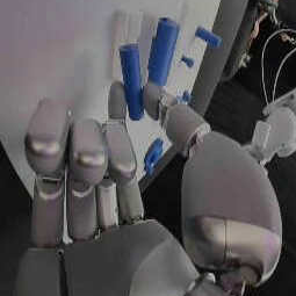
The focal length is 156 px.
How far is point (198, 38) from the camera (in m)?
0.267
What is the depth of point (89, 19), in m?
0.107
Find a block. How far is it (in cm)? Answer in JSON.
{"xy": [161, 38], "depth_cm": 14.8}
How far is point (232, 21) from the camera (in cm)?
43.3
